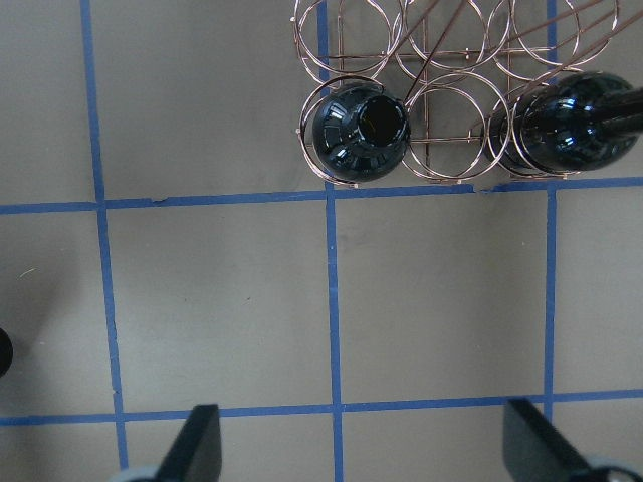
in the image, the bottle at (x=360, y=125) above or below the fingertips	above
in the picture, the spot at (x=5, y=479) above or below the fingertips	below
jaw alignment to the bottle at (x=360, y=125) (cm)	right: 0.6, then up: 11.0
